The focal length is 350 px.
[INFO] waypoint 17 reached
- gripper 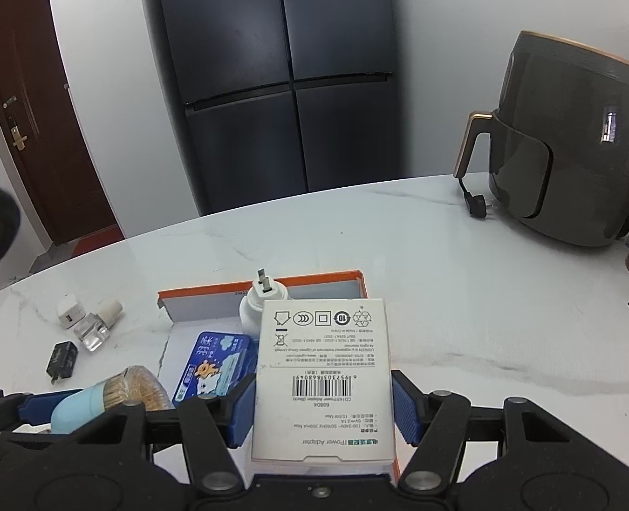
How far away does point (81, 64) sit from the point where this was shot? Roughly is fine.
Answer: The z-distance from the camera to point (81, 64) is 886 mm.
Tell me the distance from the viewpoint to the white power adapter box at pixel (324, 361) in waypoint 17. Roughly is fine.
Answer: Along the camera's viewing axis, the white power adapter box at pixel (324, 361) in waypoint 17 is 129 mm out.
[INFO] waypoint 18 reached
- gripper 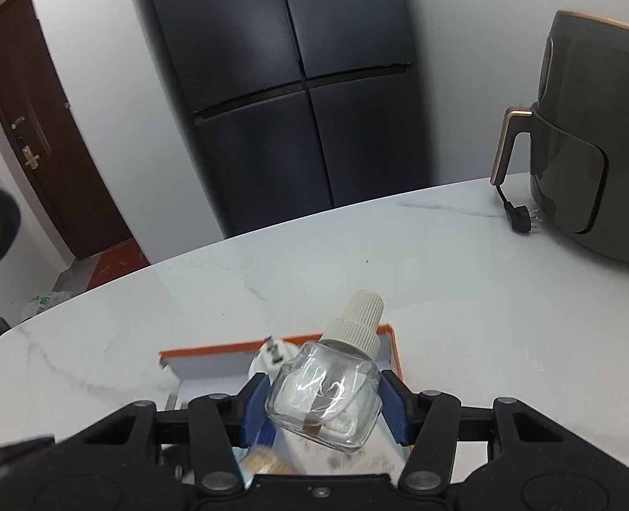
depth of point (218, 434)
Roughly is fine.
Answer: Point (218, 434) sits 71 mm from the camera.
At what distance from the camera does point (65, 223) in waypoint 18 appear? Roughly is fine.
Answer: The distance from the camera to point (65, 223) in waypoint 18 is 2037 mm.
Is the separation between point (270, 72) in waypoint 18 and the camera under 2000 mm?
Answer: Yes
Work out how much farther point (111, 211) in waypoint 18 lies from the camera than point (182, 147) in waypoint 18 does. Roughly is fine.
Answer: The front-to-back separation from point (182, 147) in waypoint 18 back to point (111, 211) in waypoint 18 is 961 mm.
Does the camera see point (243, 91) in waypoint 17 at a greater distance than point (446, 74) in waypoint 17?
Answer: Yes
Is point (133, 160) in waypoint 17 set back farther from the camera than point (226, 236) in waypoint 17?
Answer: Yes
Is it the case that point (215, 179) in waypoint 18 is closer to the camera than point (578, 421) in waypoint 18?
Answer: No
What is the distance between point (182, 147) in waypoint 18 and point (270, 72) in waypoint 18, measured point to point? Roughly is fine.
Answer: From point (182, 147) in waypoint 18 to point (270, 72) in waypoint 18 it is 392 mm.
